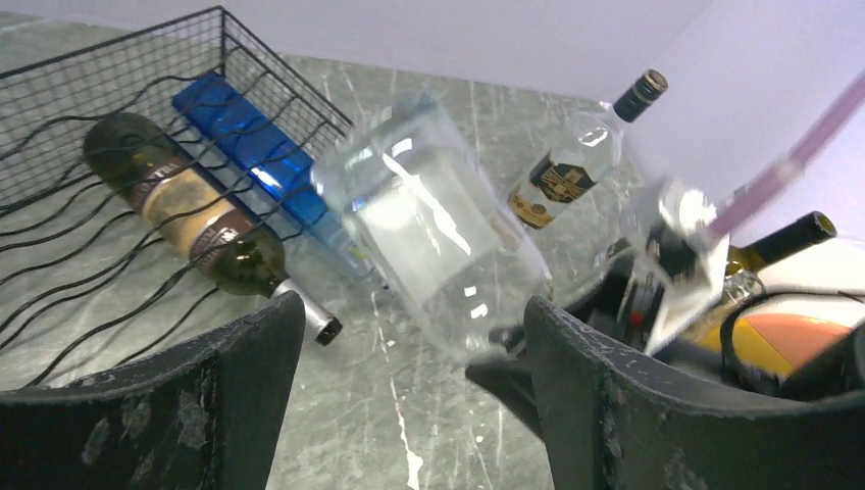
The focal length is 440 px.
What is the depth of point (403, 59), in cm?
71.9
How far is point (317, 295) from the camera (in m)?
0.49
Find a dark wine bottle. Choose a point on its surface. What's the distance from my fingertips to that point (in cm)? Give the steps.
Where the fingertips would meet: at (413, 299), depth ≈ 14.9 cm
Dark wine bottle: at (217, 235), depth ≈ 39.0 cm
Forward = object depth - fingertip depth = 39.0 - 14.9 = 24.1 cm
Right of the fingertips ≈ -18.4 cm
Down from the fingertips ≈ -2.9 cm
Distance = √(forward² + right² + down²) = √(24.1² + (-18.4)² + (-2.9)²) = 30.5 cm
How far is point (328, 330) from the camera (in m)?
0.41
